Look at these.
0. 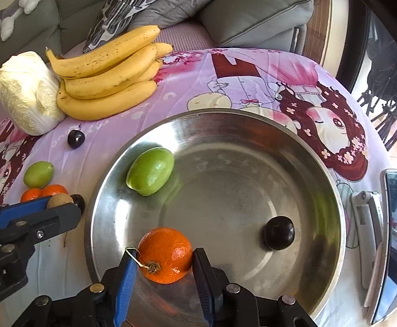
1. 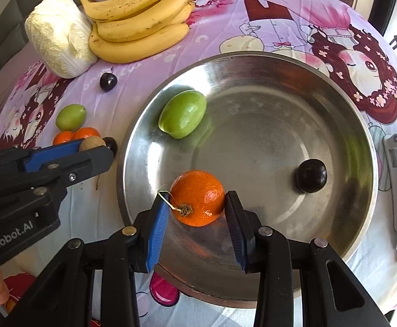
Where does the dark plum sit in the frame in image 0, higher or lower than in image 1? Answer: Lower.
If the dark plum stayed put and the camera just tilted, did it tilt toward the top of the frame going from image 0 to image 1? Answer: No.
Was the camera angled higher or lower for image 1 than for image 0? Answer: Lower.
